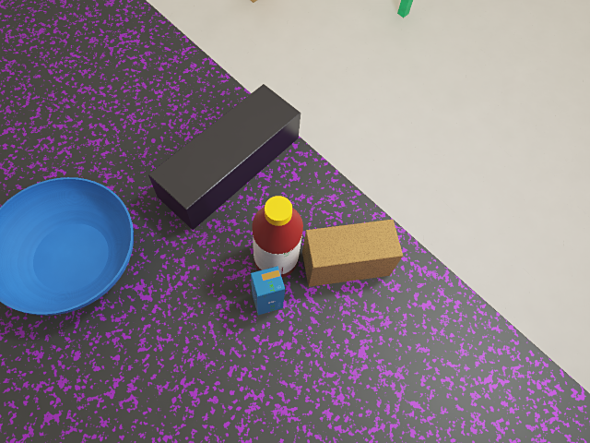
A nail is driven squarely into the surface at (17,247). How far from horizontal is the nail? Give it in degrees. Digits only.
53

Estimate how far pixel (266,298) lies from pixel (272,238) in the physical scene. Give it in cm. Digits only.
7.5

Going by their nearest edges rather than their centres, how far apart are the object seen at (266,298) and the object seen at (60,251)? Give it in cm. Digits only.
15.1

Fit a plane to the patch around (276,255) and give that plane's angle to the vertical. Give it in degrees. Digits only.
0

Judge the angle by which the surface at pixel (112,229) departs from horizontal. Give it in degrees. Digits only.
36

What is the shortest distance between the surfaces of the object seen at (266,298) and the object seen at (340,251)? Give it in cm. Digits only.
4.0

